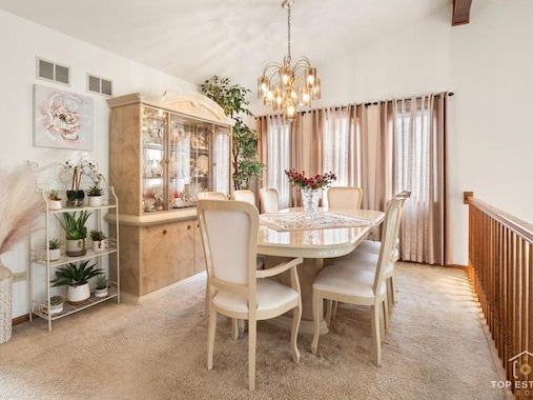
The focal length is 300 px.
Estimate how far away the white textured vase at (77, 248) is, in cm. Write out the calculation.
Endpoints: (65, 248), (87, 248)
Actual span ≈ 18.7 cm
Span in the image = 87 - 65 = 22 px
Distance = focal length * actual span / span in the image = 300 * 18.7 / 22 = 255.0 cm
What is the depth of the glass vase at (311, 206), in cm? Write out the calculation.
Endpoints: (310, 188), (309, 219)
Actual span ≈ 28.7 cm
Span in the image = sqrt((310 - 309)^2 + (219 - 188)^2) = 31 px
Distance = focal length * actual span / span in the image = 300 * 28.7 / 31 = 277.7 cm
